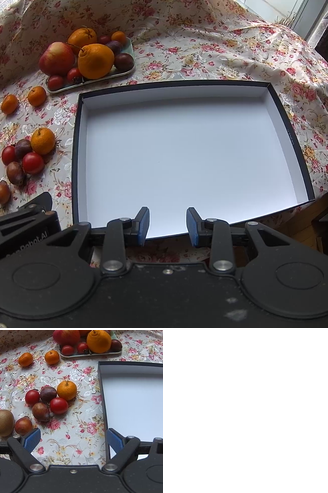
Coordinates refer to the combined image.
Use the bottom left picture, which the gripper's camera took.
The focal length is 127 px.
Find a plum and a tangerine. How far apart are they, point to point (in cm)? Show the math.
Plum: at (23, 425), depth ≈ 22.4 cm
Tangerine: at (67, 390), depth ≈ 25.1 cm
Difference in the image plane ≈ 10.7 cm
Depth difference = 25.1 - 22.4 = 2.7 cm
Distance = √(difference in the image plane² + depth difference²) = √(10.7² + 2.7²) = 11.0 cm
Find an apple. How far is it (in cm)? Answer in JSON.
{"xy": [66, 333], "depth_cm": 30.1}
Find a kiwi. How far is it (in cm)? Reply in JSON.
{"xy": [3, 422], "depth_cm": 21.8}
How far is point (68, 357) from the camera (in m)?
0.341
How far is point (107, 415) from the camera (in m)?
0.250
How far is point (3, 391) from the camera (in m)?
0.301
